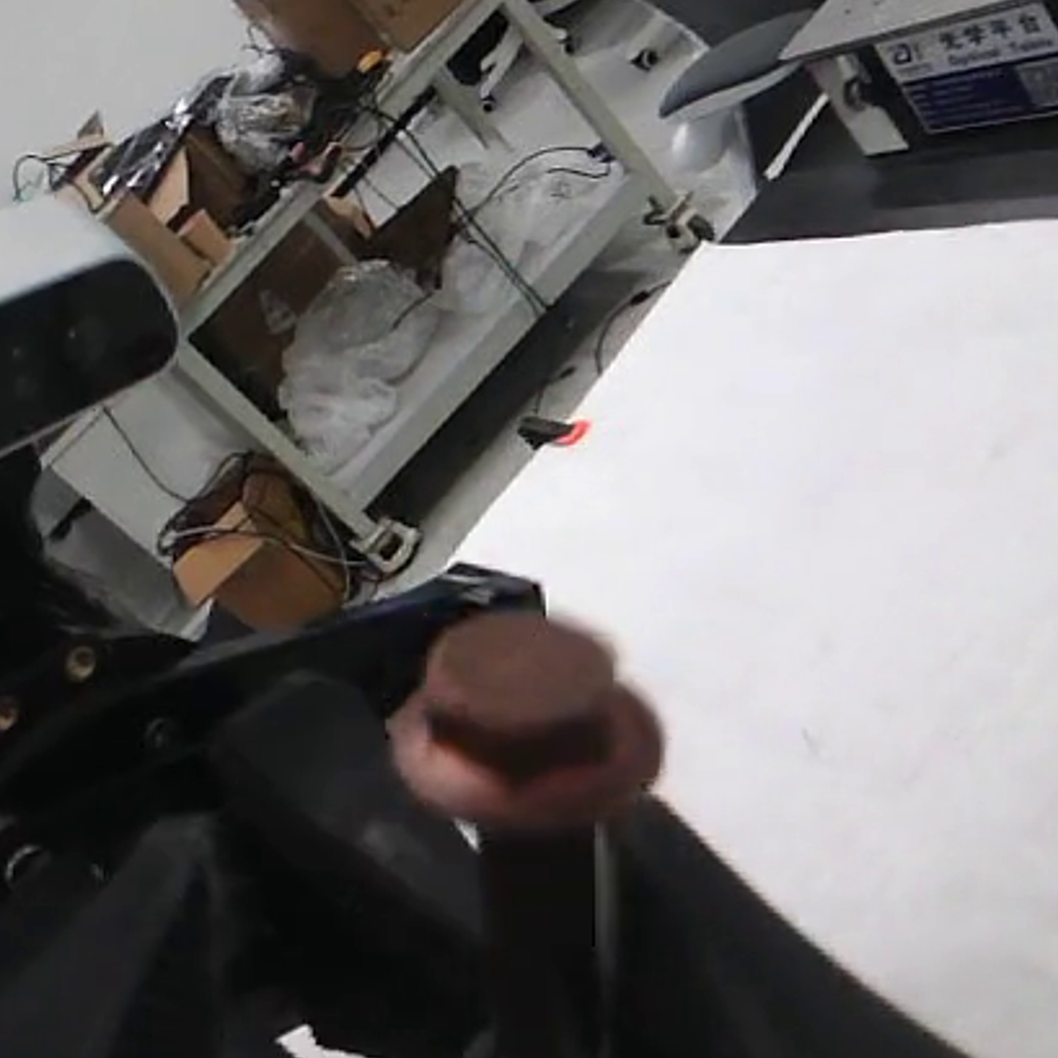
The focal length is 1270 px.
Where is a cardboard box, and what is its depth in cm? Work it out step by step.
Pixel: (244, 567)
Edge pixels: (195, 601), (305, 533)
Span in the image = √((305 - 195)² + (601 - 533)²) = 129 px
Actual span ≈ 26.7 cm
Depth = focal length × actual span / span in the image = 1270 × 26.7 / 129 = 262.9 cm
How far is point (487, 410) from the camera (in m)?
2.83
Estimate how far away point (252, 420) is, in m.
2.52
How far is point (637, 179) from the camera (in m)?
2.66
